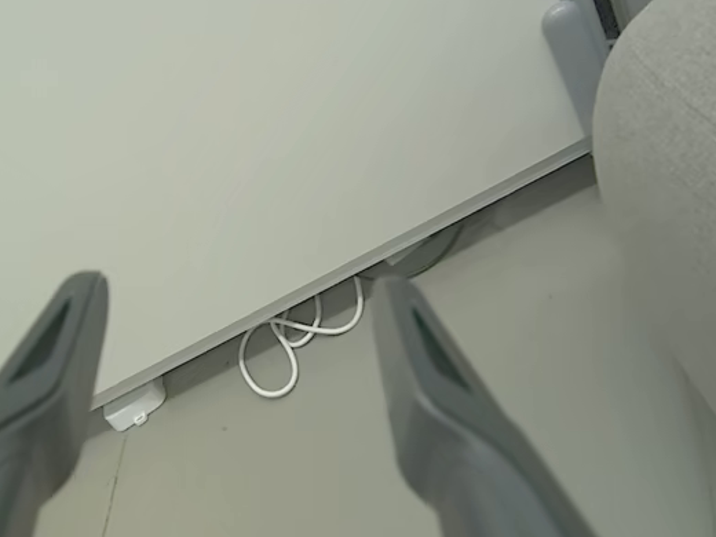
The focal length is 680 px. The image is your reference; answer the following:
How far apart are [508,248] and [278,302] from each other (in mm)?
295

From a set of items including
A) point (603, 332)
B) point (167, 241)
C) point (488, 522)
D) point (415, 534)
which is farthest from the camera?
point (167, 241)

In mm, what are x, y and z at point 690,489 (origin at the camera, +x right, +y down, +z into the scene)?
(260, 175, 575)

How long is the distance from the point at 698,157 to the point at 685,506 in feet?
1.09

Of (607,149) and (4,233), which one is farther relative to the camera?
(4,233)

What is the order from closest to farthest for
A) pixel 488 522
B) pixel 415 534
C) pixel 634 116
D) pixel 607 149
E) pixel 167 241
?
1. pixel 488 522
2. pixel 634 116
3. pixel 607 149
4. pixel 415 534
5. pixel 167 241

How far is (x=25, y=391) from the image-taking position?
7.7cm

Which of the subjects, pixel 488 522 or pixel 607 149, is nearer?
pixel 488 522

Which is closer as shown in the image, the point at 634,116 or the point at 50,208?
the point at 634,116

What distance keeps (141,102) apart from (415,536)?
51.5cm

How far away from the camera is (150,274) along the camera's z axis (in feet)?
2.69

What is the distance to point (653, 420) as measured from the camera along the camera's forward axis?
629mm

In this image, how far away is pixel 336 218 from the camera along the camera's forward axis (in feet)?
2.69

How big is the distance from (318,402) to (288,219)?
0.23 meters

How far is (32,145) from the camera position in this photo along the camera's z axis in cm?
69.2

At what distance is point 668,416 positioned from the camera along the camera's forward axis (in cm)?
62.6

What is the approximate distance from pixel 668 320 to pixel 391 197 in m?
0.40

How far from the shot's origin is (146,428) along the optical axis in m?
0.94

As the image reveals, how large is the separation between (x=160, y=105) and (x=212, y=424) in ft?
1.41

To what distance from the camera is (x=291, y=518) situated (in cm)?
72.4

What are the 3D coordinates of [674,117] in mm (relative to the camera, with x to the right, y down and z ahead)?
(163, -79, 377)

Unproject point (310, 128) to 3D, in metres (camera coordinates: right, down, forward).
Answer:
(-0.054, -0.156, 0.746)

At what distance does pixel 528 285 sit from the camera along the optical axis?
0.81 metres
